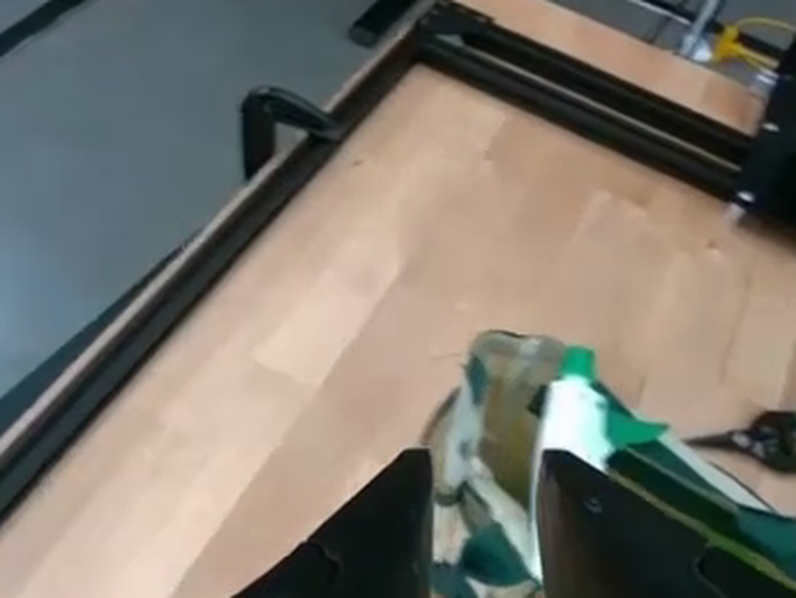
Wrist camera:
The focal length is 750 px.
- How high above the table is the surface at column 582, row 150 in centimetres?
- Roughly 0.0 cm.
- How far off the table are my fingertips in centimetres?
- Roughly 31.7 cm.
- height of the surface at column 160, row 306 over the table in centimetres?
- Roughly 1.7 cm.
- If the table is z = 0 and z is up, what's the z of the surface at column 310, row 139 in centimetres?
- Roughly 1.7 cm.
